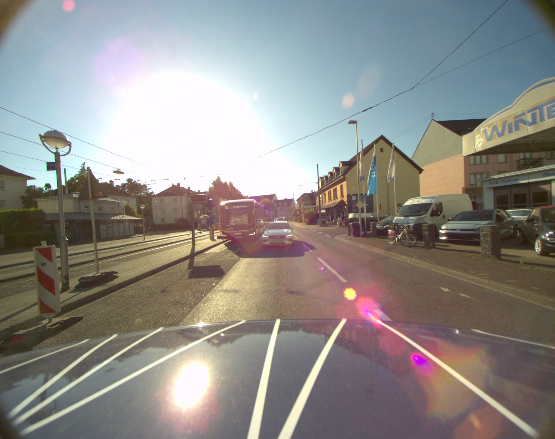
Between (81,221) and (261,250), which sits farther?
(81,221)

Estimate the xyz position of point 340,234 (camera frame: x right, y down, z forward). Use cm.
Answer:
(599, 126, 1894)

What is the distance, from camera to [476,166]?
29108mm

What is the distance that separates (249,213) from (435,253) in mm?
10752

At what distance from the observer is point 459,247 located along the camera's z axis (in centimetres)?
848

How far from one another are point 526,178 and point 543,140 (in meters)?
11.0

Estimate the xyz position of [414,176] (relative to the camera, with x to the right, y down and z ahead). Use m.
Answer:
(20.27, -6.67, 29.08)

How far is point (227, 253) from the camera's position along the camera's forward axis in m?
10.2

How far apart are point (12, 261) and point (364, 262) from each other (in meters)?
19.3

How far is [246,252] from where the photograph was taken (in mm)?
10373

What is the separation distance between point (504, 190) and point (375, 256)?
1624 centimetres

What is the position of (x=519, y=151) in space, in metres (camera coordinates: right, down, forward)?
(9.24, -2.70, 7.48)

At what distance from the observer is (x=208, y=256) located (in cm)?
974

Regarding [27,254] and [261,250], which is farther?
[27,254]

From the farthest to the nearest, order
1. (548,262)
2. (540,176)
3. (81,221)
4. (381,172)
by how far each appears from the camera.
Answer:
(381,172), (81,221), (540,176), (548,262)

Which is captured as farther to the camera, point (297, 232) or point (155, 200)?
point (155, 200)

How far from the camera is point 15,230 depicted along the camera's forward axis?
1866cm

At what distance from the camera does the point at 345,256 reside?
27.9 feet

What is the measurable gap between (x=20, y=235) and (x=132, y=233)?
44.5ft

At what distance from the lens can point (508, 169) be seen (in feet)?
95.9

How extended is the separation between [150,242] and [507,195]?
31240mm

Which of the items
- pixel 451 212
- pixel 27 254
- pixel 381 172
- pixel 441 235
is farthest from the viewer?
pixel 381 172

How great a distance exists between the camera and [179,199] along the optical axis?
58.8m
